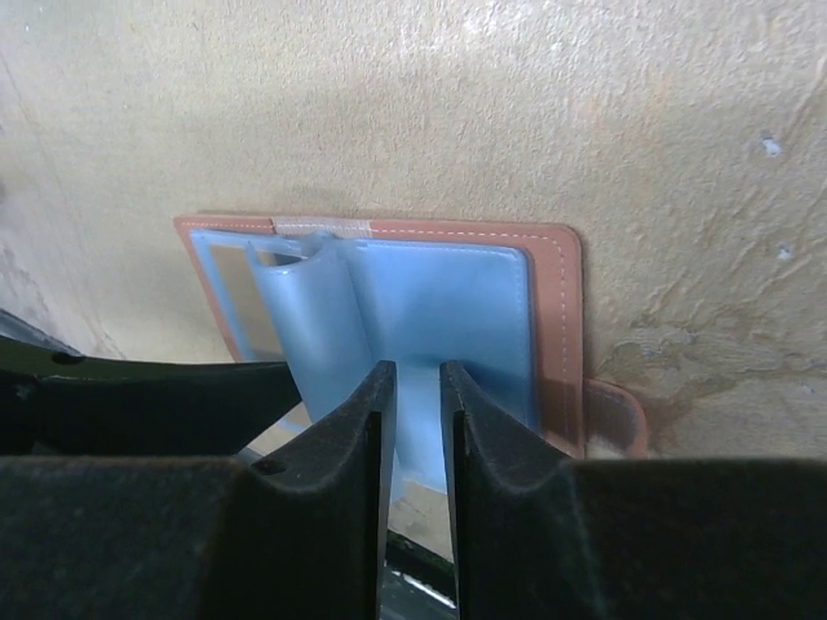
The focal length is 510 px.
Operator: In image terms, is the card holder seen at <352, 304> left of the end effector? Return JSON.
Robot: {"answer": true}
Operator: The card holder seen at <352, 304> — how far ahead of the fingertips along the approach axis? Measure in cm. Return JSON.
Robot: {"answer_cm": 1.9}
